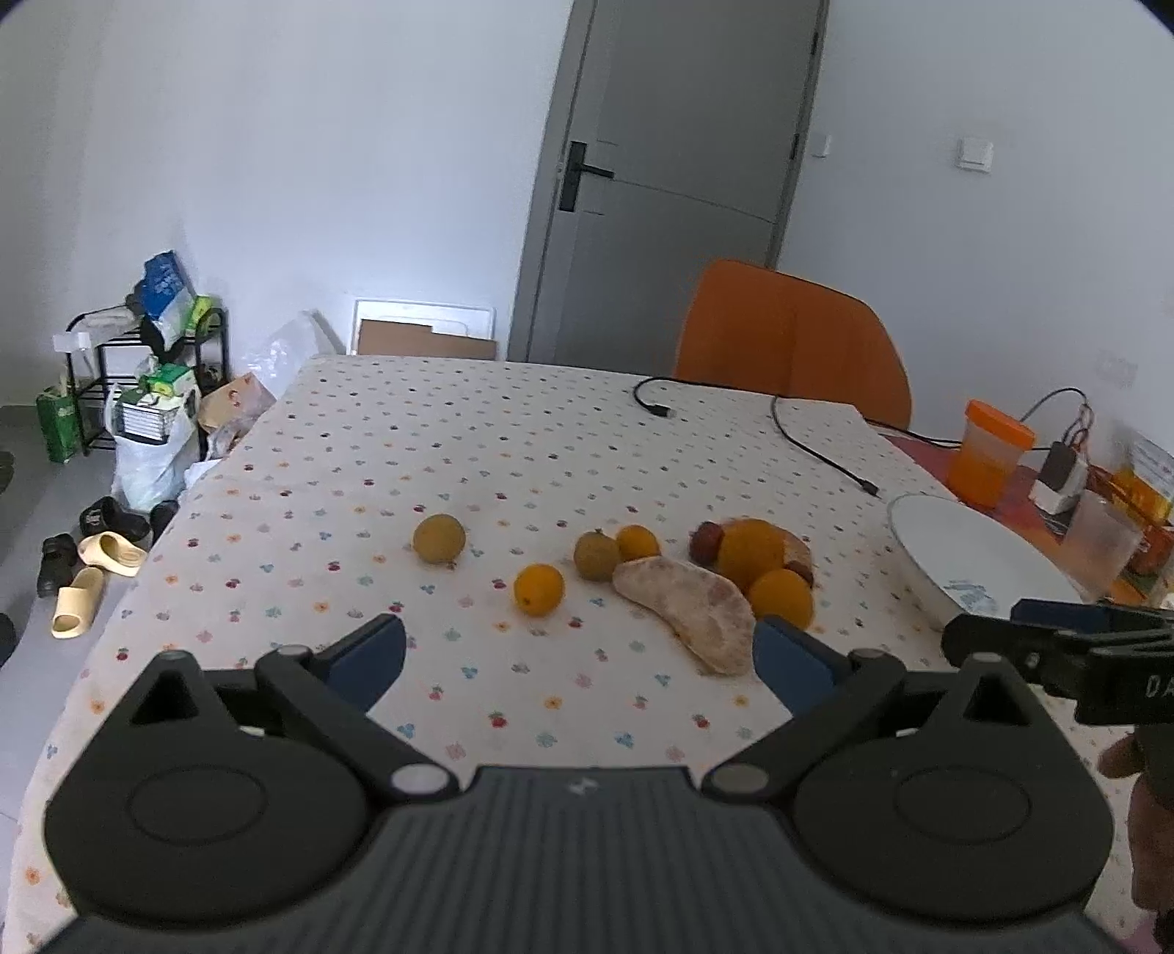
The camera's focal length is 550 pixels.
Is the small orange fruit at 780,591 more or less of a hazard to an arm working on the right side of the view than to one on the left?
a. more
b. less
a.
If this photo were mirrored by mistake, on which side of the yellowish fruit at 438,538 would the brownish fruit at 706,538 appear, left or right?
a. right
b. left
b.
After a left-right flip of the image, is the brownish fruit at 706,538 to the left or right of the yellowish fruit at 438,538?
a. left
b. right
a.
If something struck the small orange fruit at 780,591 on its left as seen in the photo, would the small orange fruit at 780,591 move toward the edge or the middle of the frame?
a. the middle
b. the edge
b.
